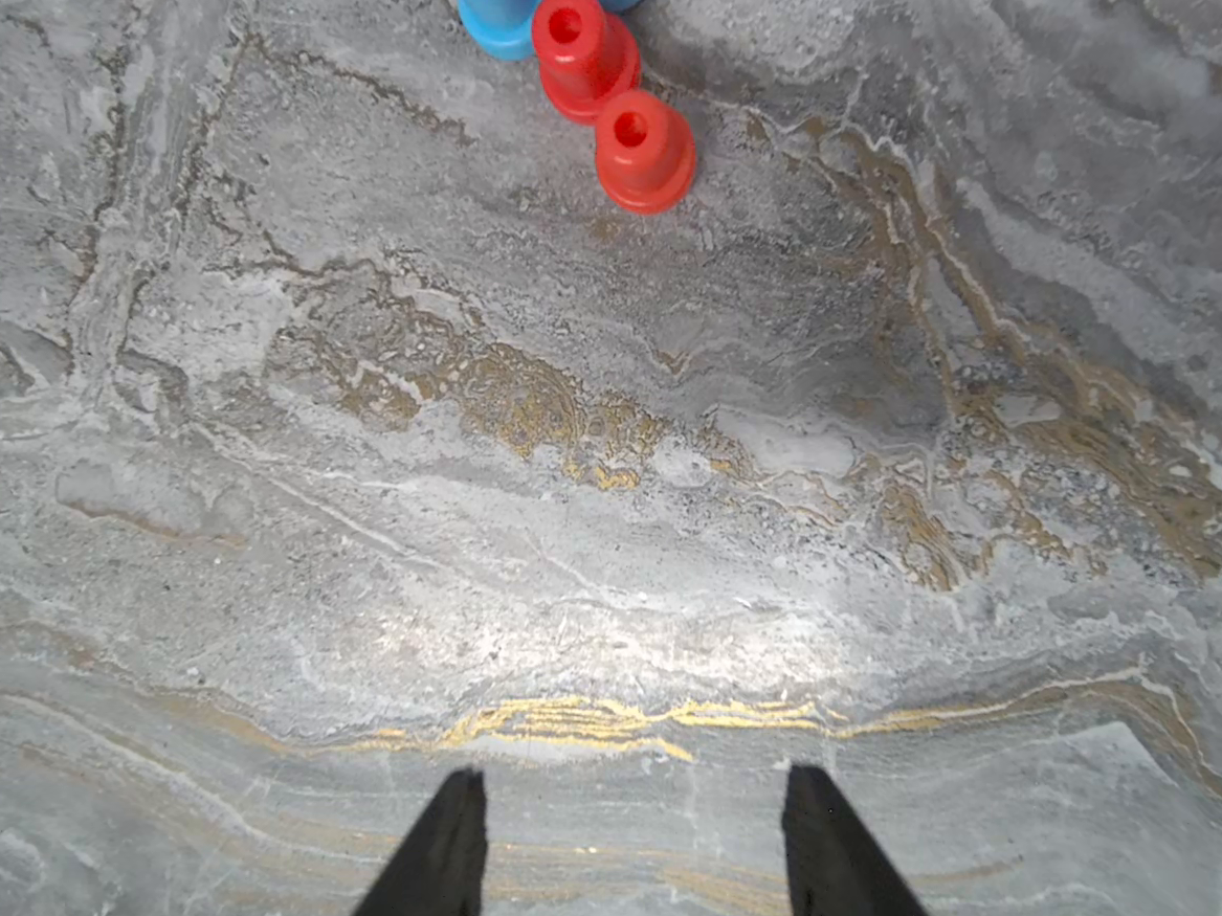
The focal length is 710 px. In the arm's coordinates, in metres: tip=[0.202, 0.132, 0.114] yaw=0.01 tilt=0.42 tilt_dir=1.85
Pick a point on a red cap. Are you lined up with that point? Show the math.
Red cap: pixel (584, 47)
Going straight down, the gripper lands at: (691, 576)
Offset right in the image ≈ -0.024 m
Offset up in the image ≈ 0.123 m
Image right, in the arm's axes = (cos(yaw), sin(yaw)) = (cos(0.01), sin(0.01)) = (1.000, 0.010)
Image up, in the arm's axes = (-sin(yaw), cos(yaw)) = (-0.010, 1.000)
Move = offset right × image right + offset up × image up = -0.024 × (1.000, 0.010) + 0.123 × (-0.010, 1.000) = (-0.025, 0.123) m
Target = tip + move = (0.202, 0.132) + (-0.025, 0.123) = (0.177, 0.255) m
Distance to move = √((-0.025)² + 0.123²) = 0.126 m
Lined up (within 0.02 m)? 0.126 ≥ 0.02, so no
